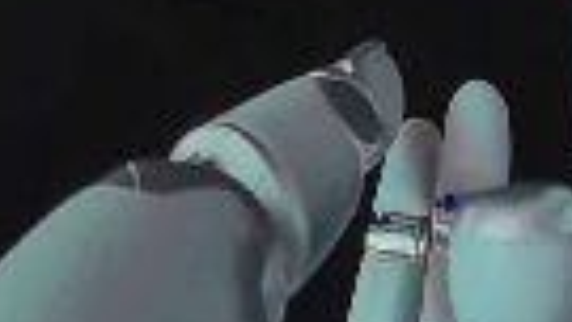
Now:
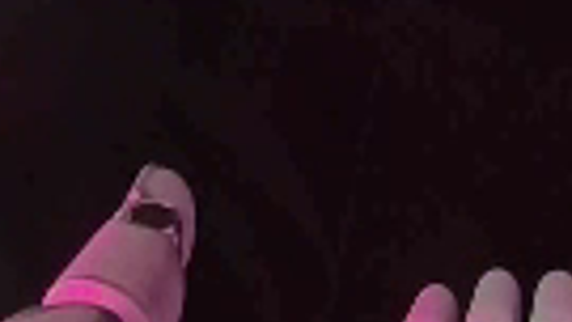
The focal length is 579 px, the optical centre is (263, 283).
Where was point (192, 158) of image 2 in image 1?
hidden
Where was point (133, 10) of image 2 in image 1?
[62, 55]
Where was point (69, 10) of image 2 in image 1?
[2, 41]
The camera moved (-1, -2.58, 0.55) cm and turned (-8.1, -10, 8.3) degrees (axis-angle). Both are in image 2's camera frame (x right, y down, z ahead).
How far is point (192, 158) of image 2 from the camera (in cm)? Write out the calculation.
In image 1: hidden, so can't triangulate
Depth by eye ≈ 60.8 cm
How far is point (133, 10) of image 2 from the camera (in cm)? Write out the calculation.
In image 1: (62, 55)
Lens distortion: too large to triangulate
Depth by eye ≈ 67.5 cm
